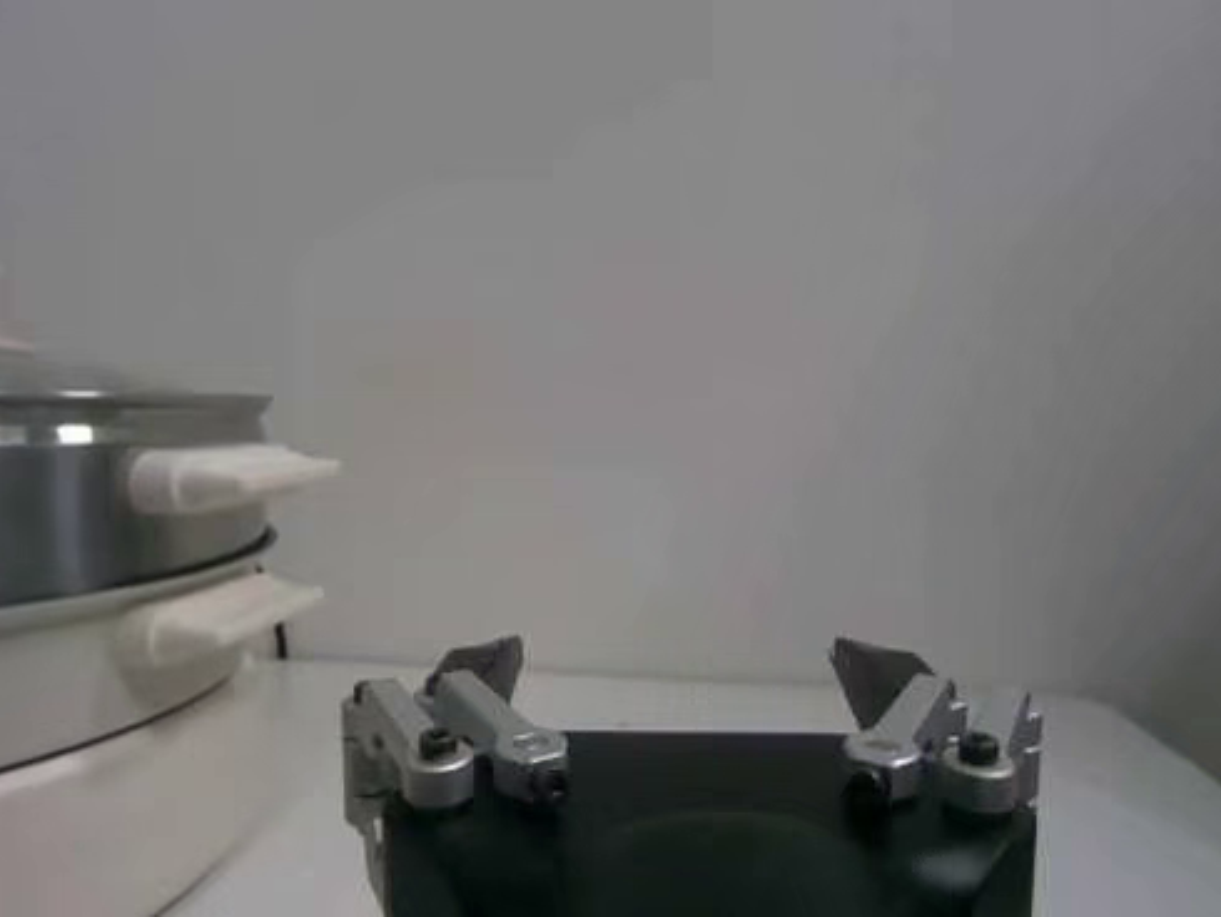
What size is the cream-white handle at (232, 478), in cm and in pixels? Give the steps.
Real size ≈ 8.6 cm
Endpoints: (128, 484), (332, 473)
Size in the image = √((332 − 128)² + (484 − 473)²) = 204 px
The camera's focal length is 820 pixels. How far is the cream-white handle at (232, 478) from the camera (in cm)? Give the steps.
Distance from the camera = focal length × real size / size in the image = 820 × 8.6 / 204 = 34.6 cm
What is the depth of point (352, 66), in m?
0.632
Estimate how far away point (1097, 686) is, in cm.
64.9
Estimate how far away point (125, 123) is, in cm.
64.6
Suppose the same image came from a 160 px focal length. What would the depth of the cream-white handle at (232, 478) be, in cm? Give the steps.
Distance from the camera = focal length × real size / size in the image = 160 × 8.6 / 204 = 6.7 cm
